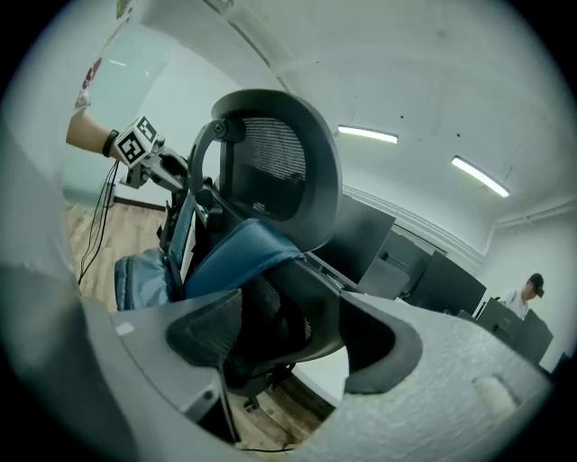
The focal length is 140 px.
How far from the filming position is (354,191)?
300.9 cm

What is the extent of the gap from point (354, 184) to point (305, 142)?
3.395 m

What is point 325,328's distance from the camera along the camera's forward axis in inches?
4.32

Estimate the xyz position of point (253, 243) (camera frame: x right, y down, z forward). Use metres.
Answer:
(-0.035, 0.017, 0.133)

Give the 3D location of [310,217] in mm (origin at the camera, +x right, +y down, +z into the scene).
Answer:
(26, -10, 156)

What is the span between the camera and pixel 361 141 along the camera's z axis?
2794 millimetres

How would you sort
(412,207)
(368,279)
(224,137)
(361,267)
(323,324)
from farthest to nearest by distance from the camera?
1. (412,207)
2. (368,279)
3. (361,267)
4. (224,137)
5. (323,324)

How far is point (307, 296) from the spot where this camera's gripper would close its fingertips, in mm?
28

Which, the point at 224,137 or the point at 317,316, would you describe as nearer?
the point at 317,316

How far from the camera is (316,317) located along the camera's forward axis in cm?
11.3

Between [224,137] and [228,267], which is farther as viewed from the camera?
[224,137]

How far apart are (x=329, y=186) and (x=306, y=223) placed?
0.163ft

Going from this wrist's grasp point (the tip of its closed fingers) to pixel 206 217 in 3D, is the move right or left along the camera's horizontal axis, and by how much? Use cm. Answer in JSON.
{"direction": "left", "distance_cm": 10.8}

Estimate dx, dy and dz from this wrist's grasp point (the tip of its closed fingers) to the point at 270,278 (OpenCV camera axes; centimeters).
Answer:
(-1.1, -0.1, 2.3)

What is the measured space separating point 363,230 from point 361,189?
2.929 m

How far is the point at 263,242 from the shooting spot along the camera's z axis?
0.431ft

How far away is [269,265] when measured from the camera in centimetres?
12.3

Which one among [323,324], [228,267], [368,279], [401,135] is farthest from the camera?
[401,135]

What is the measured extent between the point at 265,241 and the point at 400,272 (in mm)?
760

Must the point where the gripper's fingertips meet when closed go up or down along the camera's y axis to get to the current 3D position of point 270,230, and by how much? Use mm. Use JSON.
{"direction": "up", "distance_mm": 48}

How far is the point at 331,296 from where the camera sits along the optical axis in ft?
0.354

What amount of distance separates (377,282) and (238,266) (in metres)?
0.778

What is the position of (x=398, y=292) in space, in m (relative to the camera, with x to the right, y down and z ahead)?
(0.543, 0.330, 0.529)

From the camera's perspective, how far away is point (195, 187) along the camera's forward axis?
6.54 inches

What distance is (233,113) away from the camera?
0.153 meters

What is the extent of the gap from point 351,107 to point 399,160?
1550mm
